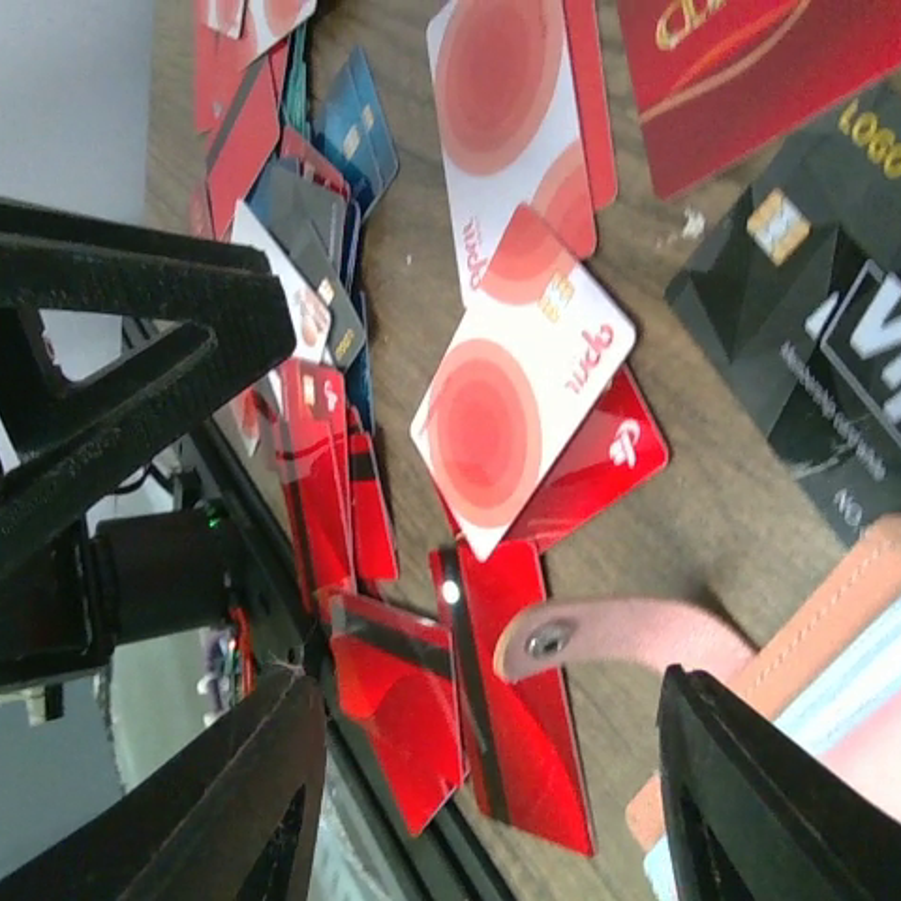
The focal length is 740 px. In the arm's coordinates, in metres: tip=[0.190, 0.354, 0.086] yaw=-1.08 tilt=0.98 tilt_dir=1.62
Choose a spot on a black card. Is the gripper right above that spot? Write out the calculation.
Black card: pixel (888, 314)
Spot straight below the gripper: (787, 620)
Offset right in the image: about 0.015 m
Offset up in the image: about 0.056 m
Image right, in the arm's axes = (cos(yaw), sin(yaw)) = (cos(-1.08), sin(-1.08)) = (0.471, -0.882)
Image up, in the arm's axes = (-sin(yaw), cos(yaw)) = (0.882, 0.471)
Move = offset right * image right + offset up * image up = 0.015 * (0.471, -0.882) + 0.056 * (0.882, 0.471) = (0.056, 0.013) m
New position = tip + move = (0.190, 0.354) + (0.056, 0.013) = (0.246, 0.367) m
Distance to move = sqrt(0.056^2 + 0.013^2) = 0.057 m
Lined up (within 0.02 m)? 0.057 >= 0.02, so no
